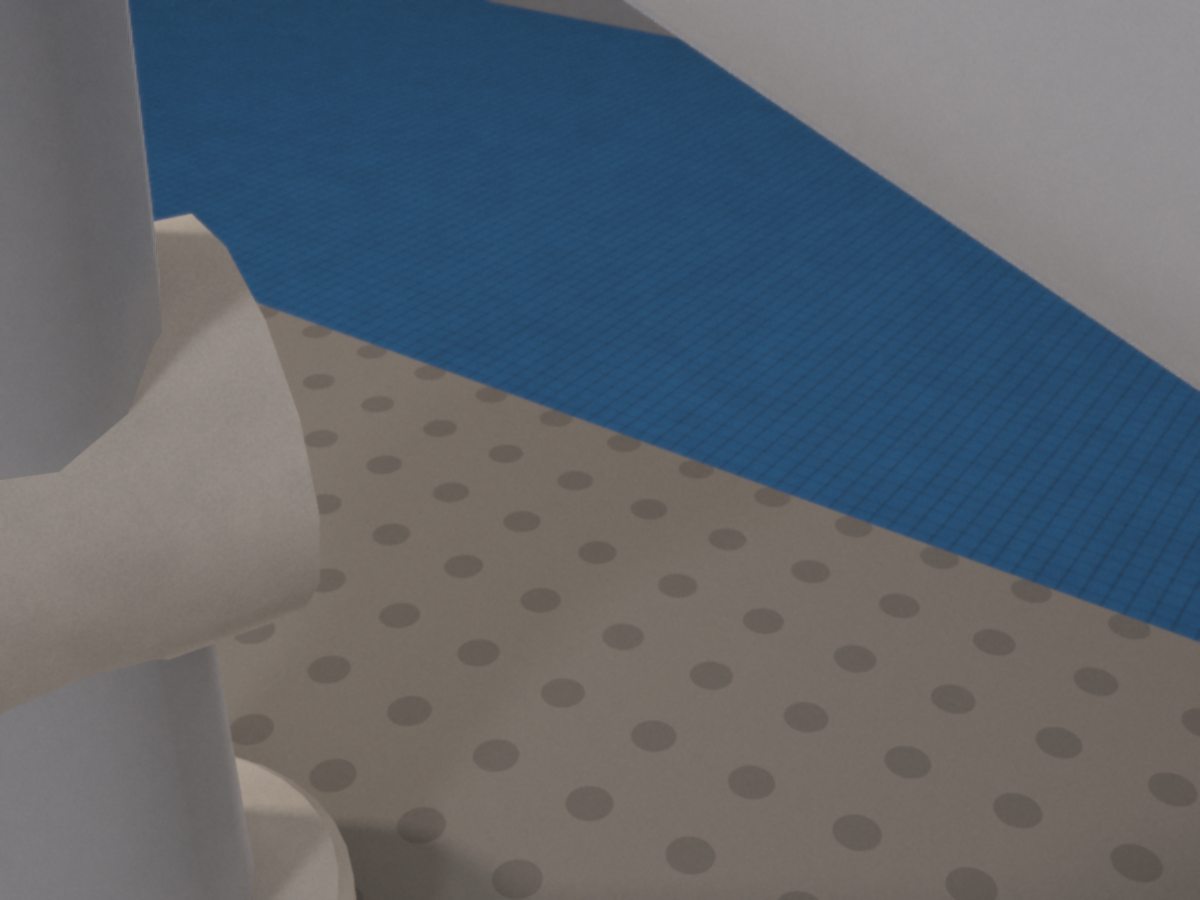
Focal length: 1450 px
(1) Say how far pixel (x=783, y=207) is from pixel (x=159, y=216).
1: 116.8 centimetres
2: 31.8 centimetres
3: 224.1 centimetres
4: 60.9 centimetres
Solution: 1
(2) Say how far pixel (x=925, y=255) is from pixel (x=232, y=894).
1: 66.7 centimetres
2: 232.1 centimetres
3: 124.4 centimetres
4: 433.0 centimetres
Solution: 2
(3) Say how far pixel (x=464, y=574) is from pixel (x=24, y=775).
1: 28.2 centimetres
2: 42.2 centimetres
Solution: 1
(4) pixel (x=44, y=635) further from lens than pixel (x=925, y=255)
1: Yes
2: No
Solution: 2
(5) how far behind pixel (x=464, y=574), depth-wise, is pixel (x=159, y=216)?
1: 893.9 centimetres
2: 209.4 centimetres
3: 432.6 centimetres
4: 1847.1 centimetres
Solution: 2
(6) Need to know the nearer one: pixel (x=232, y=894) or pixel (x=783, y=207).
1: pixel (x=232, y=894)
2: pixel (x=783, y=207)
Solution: 1
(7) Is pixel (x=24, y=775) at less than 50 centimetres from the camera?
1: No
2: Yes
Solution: 2
